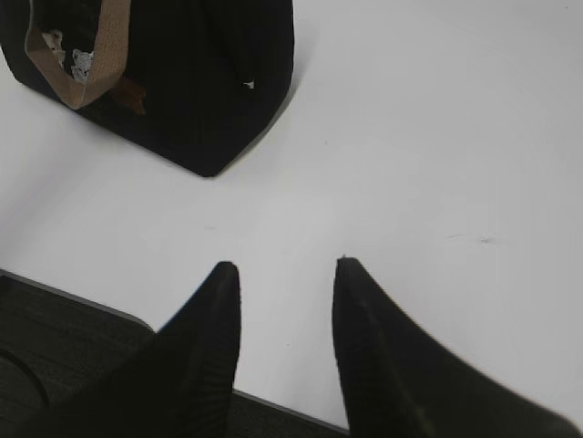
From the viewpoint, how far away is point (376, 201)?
1.315ft

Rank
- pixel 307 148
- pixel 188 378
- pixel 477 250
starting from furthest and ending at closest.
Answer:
pixel 307 148
pixel 477 250
pixel 188 378

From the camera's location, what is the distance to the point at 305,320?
33.9cm

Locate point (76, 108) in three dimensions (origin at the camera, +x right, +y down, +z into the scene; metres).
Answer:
(-0.189, -0.082, 0.391)

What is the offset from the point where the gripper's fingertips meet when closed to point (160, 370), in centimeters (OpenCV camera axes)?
(-2.0, 0.1, -5.0)

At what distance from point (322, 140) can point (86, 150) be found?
224 mm

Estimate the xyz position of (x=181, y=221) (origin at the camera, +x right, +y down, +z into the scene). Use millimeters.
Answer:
(-96, 16, 383)

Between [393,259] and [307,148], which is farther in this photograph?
[307,148]

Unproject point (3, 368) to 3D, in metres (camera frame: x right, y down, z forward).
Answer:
(-0.715, 0.408, 1.107)

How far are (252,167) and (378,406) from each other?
35.2cm

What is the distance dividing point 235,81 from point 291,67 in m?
0.064

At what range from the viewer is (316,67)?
498mm

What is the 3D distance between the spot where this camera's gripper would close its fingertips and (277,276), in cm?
24.0

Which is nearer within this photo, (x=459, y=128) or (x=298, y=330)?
(x=298, y=330)

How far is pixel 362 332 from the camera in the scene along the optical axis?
0.295 ft

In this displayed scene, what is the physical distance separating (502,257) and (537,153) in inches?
5.07

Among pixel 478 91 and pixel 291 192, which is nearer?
pixel 291 192

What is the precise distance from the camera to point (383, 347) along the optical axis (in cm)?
7.9

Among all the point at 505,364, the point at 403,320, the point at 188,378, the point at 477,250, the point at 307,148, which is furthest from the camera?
the point at 307,148

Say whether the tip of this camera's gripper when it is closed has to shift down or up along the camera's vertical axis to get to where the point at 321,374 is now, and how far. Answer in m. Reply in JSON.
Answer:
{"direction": "down", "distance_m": 0.096}

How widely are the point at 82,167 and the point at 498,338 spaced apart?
0.379 m

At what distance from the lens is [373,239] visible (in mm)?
379

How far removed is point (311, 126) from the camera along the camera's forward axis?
449mm

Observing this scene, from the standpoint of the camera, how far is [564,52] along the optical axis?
20.51 inches

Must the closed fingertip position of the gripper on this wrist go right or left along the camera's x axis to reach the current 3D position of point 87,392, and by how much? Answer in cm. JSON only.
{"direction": "left", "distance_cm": 2.8}

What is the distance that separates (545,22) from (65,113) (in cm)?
56.0

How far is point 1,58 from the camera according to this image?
485 millimetres
